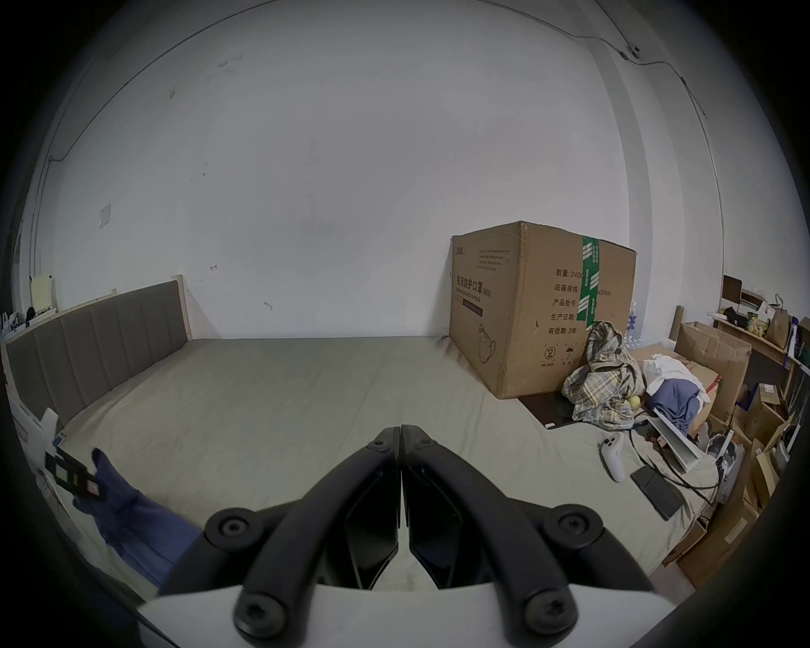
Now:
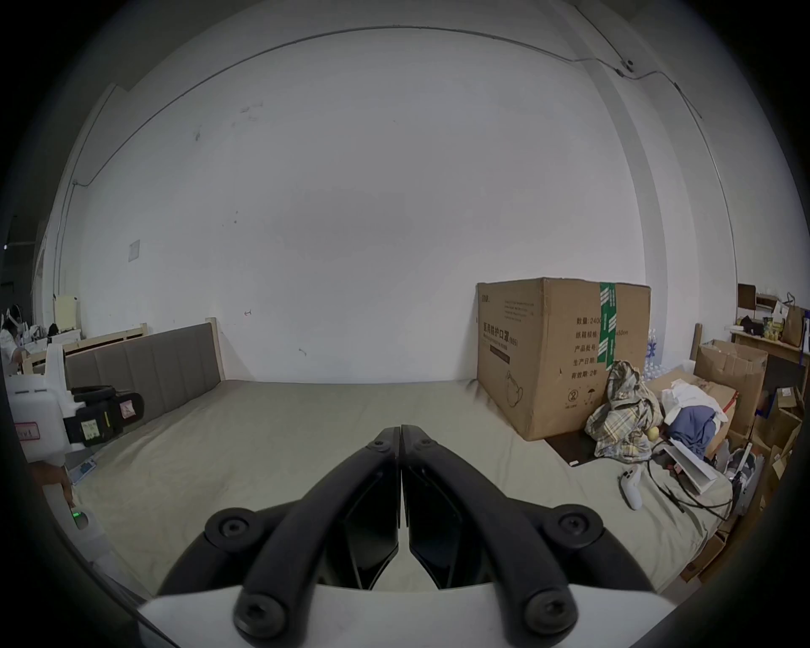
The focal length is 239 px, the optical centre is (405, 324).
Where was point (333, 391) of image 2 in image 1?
[298, 346]
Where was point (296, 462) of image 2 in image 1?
[252, 417]
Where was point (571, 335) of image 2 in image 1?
[550, 286]
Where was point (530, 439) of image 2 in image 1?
[502, 397]
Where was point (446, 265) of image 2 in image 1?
[420, 215]
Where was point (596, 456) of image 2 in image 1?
[574, 419]
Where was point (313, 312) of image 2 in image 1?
[279, 263]
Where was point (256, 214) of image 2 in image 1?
[225, 166]
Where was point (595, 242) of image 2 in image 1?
[579, 207]
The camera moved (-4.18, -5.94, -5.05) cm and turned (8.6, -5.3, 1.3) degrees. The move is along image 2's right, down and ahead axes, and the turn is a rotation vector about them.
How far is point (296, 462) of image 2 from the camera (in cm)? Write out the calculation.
Same point in image 1: (252, 417)
Lens distortion: too large to triangulate
Depth by eye ≈ 56.2 cm
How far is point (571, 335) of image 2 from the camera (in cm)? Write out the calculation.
Same point in image 1: (550, 286)
Lens distortion: too large to triangulate
Depth by eye ≈ 58.6 cm
